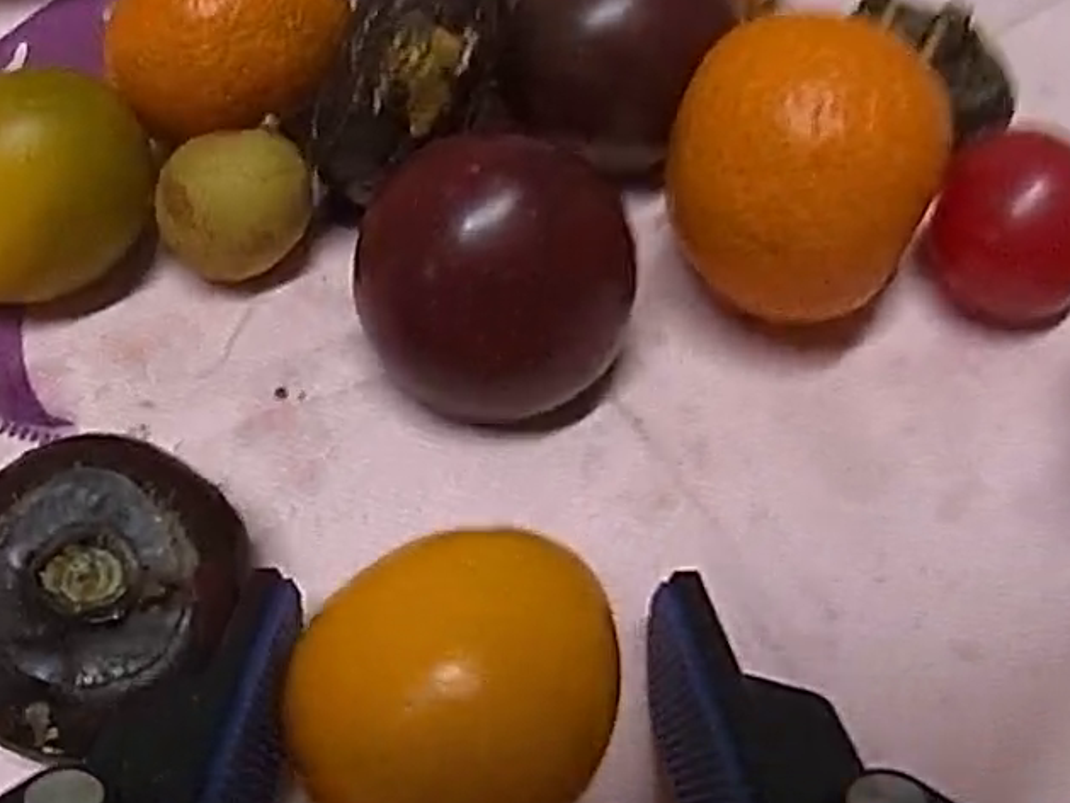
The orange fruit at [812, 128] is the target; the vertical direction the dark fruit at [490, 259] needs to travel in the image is up.
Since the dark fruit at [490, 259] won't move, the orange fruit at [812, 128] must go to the left in the image to meet it.
